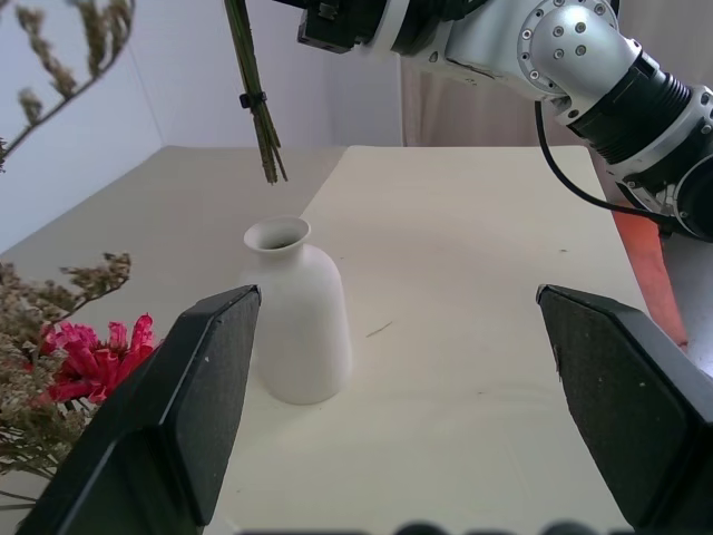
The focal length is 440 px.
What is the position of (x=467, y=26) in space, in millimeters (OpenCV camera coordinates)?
(61, -134, 241)

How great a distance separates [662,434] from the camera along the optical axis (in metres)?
0.063

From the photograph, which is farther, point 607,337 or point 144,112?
point 144,112

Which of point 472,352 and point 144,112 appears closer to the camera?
point 472,352

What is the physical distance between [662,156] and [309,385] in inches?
11.09

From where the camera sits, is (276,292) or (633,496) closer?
(633,496)

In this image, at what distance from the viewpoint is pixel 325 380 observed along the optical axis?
345 millimetres

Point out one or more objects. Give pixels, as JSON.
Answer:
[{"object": "foliage bouquet", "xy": [255, 95]}]

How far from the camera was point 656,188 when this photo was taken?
0.272 meters

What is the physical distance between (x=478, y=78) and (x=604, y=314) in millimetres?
227

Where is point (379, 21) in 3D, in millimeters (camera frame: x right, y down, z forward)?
(11, -126, 222)

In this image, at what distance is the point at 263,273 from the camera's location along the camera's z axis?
29.2 cm

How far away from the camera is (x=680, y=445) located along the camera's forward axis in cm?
6.0

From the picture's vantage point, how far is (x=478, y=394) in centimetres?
34.2

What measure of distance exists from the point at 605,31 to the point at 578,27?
15 millimetres

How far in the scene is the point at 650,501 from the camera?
6.6cm

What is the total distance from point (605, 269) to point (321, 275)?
31.6cm

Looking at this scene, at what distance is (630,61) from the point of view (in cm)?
24.1
